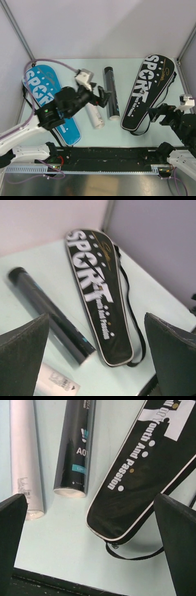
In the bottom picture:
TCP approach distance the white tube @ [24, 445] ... 307 mm.
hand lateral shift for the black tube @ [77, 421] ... Left: 23 mm.
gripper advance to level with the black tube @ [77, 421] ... 310 mm.
